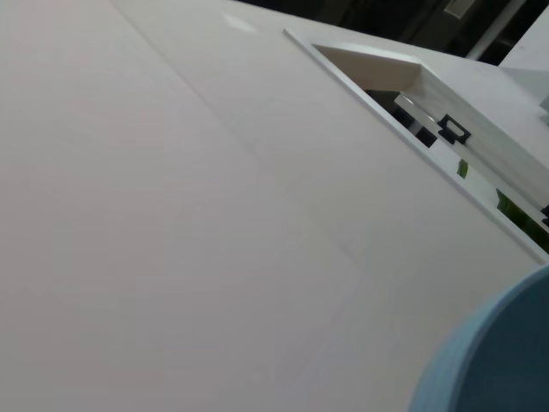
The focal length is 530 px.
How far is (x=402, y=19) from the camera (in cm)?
591.0

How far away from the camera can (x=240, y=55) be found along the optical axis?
1.157 metres

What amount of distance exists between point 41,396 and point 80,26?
2.144 feet

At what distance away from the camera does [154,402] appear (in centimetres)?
45.0

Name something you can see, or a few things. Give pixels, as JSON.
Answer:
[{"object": "blue bowl", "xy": [491, 354]}]

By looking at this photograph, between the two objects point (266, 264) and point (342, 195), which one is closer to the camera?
point (266, 264)

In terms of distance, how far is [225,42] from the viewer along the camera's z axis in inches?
46.09

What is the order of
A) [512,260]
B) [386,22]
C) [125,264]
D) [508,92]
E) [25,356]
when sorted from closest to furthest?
[25,356] < [125,264] < [512,260] < [508,92] < [386,22]

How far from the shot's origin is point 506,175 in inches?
79.11

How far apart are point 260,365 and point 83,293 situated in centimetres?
18.6

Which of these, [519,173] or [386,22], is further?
[386,22]

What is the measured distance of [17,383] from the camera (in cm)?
40.3

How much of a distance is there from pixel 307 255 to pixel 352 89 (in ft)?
2.505

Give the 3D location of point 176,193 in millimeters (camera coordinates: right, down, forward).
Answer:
(-122, -15, 656)

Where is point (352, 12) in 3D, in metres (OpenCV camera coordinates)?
(0.764, -1.898, 5.235)

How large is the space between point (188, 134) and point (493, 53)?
23.192ft

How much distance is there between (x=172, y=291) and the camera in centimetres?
54.0

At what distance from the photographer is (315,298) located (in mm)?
648
